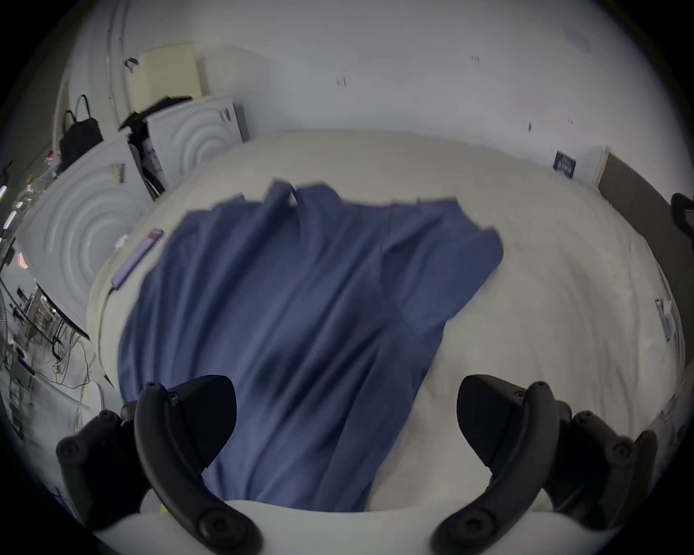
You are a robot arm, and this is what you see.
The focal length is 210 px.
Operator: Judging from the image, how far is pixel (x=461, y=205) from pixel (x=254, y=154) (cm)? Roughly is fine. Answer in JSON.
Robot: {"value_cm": 65}
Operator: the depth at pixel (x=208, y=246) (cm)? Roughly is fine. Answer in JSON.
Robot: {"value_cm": 24}
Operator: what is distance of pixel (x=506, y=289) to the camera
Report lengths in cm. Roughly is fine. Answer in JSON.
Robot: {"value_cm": 18}
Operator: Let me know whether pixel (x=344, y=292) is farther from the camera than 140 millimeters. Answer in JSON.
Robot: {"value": true}
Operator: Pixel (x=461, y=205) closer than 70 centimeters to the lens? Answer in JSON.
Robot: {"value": true}
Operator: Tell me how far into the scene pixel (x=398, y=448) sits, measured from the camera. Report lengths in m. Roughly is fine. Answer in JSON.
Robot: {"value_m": 0.11}
